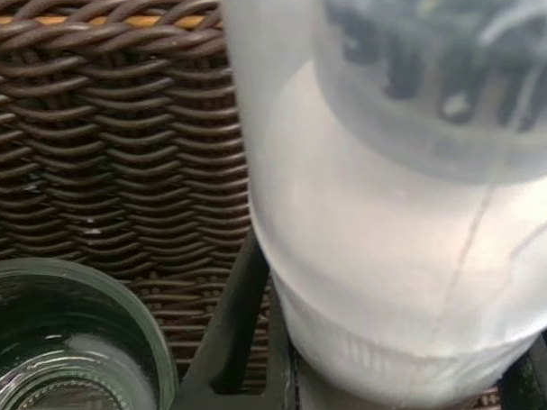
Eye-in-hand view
Query: Tell me how far into the scene pixel (463, 314) sits, measured from the camera. (in mm) No need to be exact. Reply in plain English.
Result: 78 mm or so.
Query: Tell me how far into the scene pixel (120, 147) sits, measured from the camera. (in mm) No need to be exact. Reply in plain English.
Result: 166 mm or so.
Query: Tell me how far into the scene pixel (44, 181) sits, measured from the camera. (in mm) No need to be exact. Reply in plain English.
Result: 175 mm or so.
Query: Tell me how far into the scene pixel (95, 182) sits, measured from the camera. (in mm) No need to be exact. Reply in plain English.
Result: 177 mm or so.
Query: Tell me how far into the scene pixel (105, 382) sits, measured from the camera. (in mm) No need to be exact. Reply in plain English.
Result: 157 mm or so.
